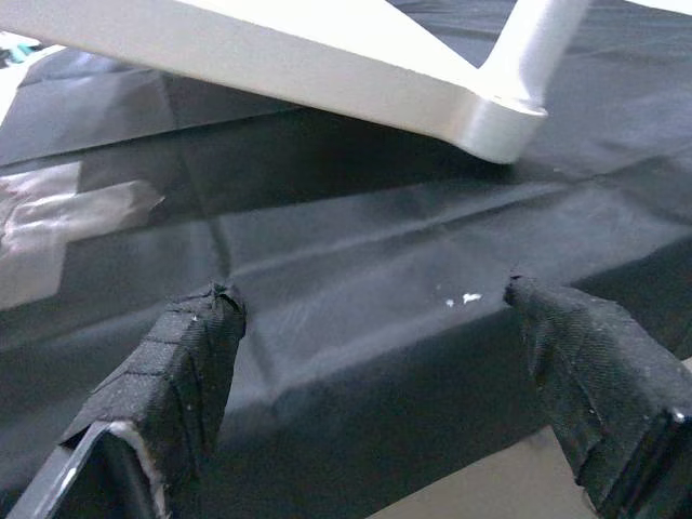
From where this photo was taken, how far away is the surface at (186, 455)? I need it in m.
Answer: Looks like 0.073 meters.
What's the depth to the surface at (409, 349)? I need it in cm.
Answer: Roughly 19.9 centimeters from the viewpoint.
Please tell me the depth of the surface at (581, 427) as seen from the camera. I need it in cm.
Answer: 7.7 centimeters from the camera.
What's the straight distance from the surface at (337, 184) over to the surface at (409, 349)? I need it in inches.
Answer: Roughly 5.5 inches in a straight line.
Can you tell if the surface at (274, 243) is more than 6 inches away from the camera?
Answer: yes
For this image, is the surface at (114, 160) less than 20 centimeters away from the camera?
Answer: no
